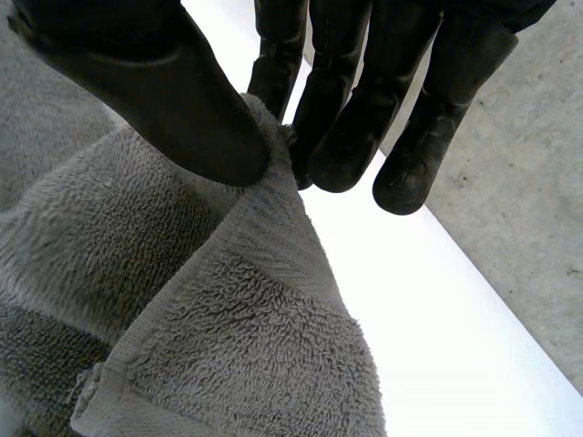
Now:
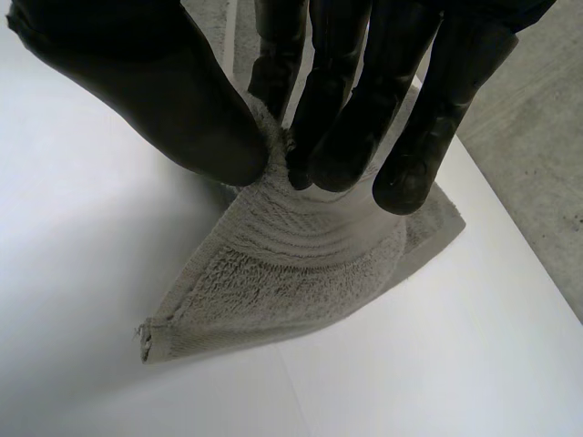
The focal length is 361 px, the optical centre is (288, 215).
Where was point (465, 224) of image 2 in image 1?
hidden
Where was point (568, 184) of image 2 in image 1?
[449, 146]
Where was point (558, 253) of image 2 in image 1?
[451, 210]
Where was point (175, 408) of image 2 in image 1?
out of view
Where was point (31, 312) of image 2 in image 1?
out of view
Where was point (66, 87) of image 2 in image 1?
out of view
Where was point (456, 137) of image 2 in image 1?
hidden
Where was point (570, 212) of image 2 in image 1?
[454, 171]
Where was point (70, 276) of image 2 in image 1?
out of view
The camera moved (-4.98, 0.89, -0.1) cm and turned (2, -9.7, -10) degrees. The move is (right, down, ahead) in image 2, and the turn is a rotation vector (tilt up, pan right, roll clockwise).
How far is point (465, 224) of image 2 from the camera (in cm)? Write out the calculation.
In image 1: hidden, so can't triangulate
Estimated depth ≈ 43.9 cm
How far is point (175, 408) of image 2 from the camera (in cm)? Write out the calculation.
In image 1: out of view, so can't triangulate
Estimated depth ≈ 15.9 cm
